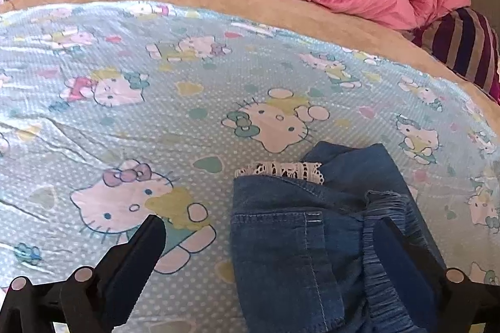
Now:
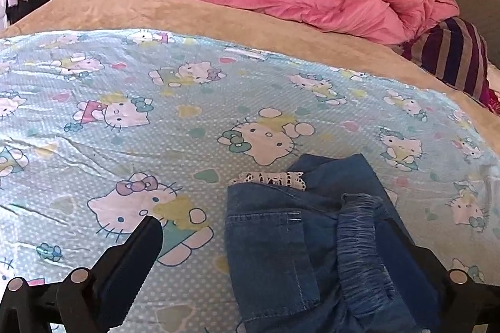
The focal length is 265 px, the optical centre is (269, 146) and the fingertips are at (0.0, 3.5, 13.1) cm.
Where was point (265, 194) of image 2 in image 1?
[278, 188]
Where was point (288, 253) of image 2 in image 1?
[306, 261]
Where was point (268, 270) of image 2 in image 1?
[283, 281]
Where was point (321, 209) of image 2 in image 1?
[343, 208]
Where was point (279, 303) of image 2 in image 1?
[296, 323]
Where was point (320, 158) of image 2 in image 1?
[337, 147]
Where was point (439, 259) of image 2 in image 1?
[447, 259]
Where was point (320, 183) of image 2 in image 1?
[339, 176]
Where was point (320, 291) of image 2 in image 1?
[345, 310]
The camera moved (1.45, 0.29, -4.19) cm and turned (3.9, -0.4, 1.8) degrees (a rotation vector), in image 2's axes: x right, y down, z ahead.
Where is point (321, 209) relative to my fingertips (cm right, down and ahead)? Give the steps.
Same point in image 1: (343, 208)
Lens distortion: small
Without the rotation = (343, 208) rotated by (-3.9, 0.4, -1.8) degrees = (349, 225)
Disparity in x = 349 - 321 = 28 px
Pixels from centre = 349 - 269 = 80 px
Depth = (focal length × move right - pixels from centre × move ahead) / disparity = (265 × 1.45 - 80 × (-4.19)) / 28 = (384.25 - (-335.2)) / 28 = 719.45 / 28 = 25.7 cm
Right of the camera ≈ 5.2 cm
Down from the camera ≈ 6.3 cm
From the fingertips = (right, down, depth) - fingertips = (5.2, 6.3, 25.7) - (0.0, 3.5, 13.1) = (5.2, 2.8, 12.6) cm
Would the fingertips close on that exact spot? no
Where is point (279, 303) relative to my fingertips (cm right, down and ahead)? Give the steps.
Same point in image 1: (296, 323)
Lens distortion: too large to triangulate
Depth by eye ≈ 17.3 cm
Right of the camera ≈ 0.7 cm
Down from the camera ≈ 11.7 cm
From the fingertips = (right, down, depth) - fingertips = (0.7, 11.7, 17.3) - (0.0, 3.5, 13.1) = (0.7, 8.2, 4.2) cm
Would the fingertips close on that exact spot? no
